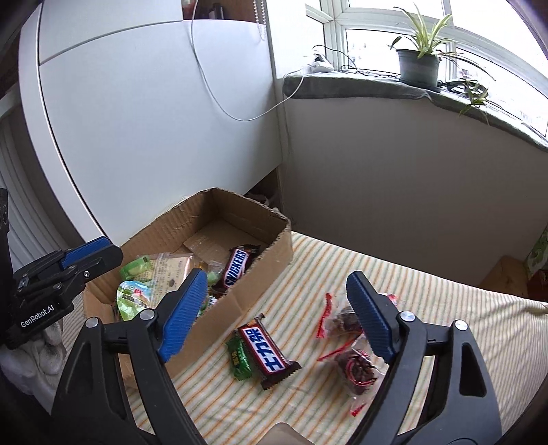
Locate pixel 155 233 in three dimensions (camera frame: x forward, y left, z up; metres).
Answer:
(0.275, 0.176, -0.025)

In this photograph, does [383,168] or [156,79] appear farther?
[383,168]

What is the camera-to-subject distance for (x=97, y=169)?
0.260m

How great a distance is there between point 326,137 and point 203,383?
673 millimetres

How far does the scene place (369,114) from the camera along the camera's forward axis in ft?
1.647

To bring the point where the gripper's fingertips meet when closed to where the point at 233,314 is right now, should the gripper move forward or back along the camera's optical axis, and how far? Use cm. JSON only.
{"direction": "forward", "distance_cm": 7.3}

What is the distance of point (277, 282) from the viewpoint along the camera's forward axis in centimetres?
25.1

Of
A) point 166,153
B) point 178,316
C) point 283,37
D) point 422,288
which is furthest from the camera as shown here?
point 283,37

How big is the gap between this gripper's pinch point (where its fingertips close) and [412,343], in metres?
0.091

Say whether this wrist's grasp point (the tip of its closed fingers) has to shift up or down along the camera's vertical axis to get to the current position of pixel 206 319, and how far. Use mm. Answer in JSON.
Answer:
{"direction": "down", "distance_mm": 55}

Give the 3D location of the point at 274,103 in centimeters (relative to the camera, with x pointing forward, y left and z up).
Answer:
(63.6, 0.2, 37.9)

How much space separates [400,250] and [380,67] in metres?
1.051

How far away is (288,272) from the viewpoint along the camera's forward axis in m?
0.260

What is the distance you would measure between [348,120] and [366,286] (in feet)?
1.910

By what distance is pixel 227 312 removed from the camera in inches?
7.43

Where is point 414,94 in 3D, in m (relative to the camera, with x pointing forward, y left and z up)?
(0.388, -0.361, 0.313)

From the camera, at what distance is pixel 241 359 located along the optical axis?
0.166m

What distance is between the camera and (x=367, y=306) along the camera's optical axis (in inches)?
3.21

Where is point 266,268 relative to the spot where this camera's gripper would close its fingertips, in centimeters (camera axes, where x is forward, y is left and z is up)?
(8.9, 1.0, -1.9)

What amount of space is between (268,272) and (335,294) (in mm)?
82

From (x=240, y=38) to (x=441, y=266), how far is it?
1033 mm

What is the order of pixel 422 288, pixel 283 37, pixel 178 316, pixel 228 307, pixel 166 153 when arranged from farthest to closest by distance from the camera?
pixel 283 37
pixel 166 153
pixel 422 288
pixel 228 307
pixel 178 316

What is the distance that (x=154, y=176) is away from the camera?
14.71 inches

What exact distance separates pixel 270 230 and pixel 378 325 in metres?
0.212

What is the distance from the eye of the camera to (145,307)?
17.8cm

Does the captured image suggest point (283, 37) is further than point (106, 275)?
Yes

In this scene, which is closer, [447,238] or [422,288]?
[422,288]
